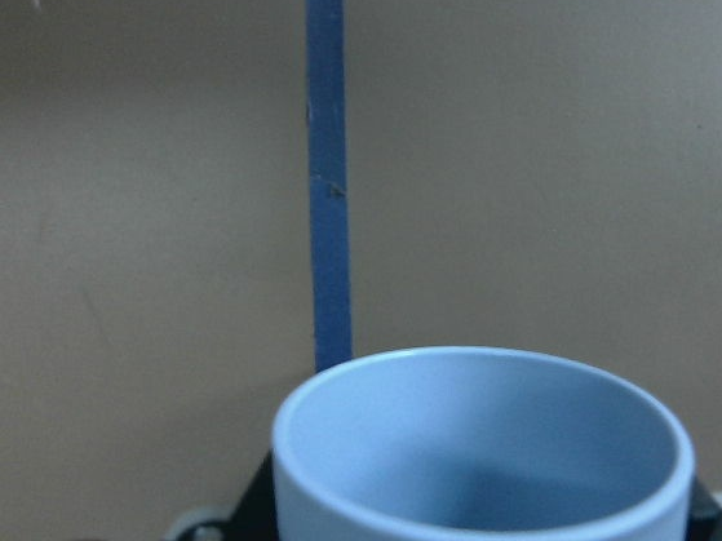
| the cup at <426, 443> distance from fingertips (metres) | 0.02 |
